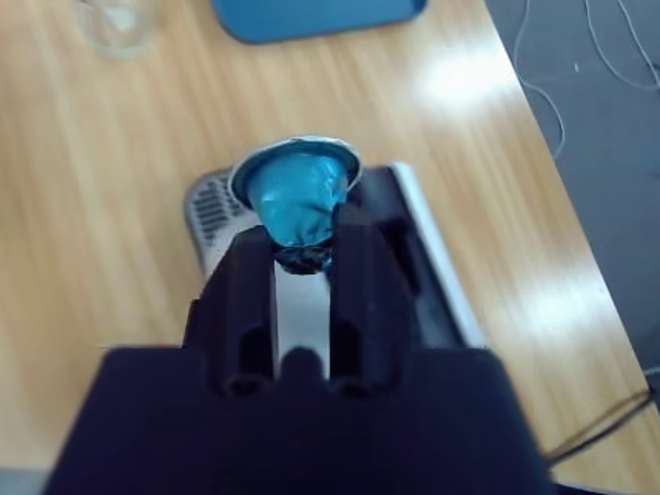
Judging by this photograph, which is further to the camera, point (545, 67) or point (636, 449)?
point (545, 67)

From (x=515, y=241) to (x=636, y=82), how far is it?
171.1 centimetres

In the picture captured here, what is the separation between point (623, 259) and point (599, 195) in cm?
22.8

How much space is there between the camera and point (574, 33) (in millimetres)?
1718

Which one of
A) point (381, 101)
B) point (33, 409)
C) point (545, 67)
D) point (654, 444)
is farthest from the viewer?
point (545, 67)

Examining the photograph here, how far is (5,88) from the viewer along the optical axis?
1.130ft

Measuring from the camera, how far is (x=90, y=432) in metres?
0.050

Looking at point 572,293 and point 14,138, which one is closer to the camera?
point 14,138

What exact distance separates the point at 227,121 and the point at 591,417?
46.1 cm

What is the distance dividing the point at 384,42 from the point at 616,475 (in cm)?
49.9

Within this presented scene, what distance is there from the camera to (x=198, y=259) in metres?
0.368

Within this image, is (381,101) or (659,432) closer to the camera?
(381,101)

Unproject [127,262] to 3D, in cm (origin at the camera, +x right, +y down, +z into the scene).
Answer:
(-16.0, 1.2, 35.2)

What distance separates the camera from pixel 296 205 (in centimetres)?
11.2

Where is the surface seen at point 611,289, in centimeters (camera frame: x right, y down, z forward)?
(90.1, 13.4, 153.2)

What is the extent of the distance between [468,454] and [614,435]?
0.541m

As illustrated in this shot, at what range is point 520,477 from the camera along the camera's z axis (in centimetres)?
4.9

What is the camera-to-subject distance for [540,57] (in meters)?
1.632

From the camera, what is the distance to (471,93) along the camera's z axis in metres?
0.507

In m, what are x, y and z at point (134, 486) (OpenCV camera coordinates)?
(-0.020, 0.024, 0.045)

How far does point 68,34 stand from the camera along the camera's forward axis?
37.0 centimetres

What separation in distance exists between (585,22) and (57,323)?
2.034 meters

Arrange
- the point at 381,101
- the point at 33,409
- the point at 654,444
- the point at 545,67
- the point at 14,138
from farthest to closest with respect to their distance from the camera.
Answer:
the point at 545,67, the point at 654,444, the point at 381,101, the point at 14,138, the point at 33,409
